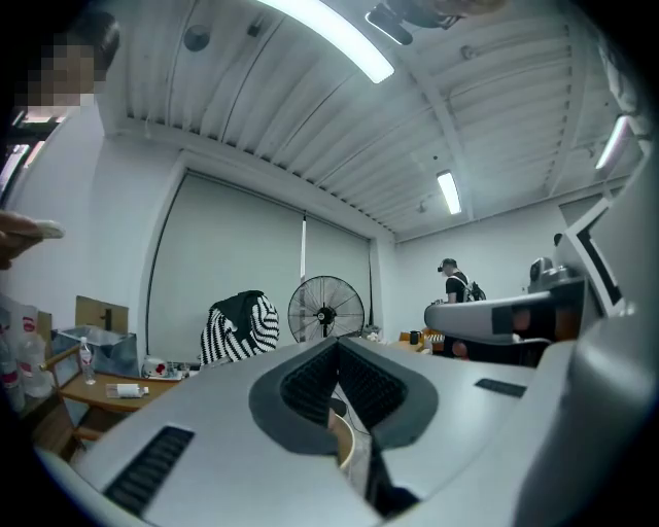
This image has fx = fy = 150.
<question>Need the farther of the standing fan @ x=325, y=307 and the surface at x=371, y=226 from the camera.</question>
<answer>The surface at x=371, y=226.</answer>
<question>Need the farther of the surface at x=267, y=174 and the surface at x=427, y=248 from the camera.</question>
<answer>The surface at x=427, y=248.</answer>
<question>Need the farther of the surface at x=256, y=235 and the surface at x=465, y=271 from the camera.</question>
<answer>The surface at x=465, y=271.</answer>
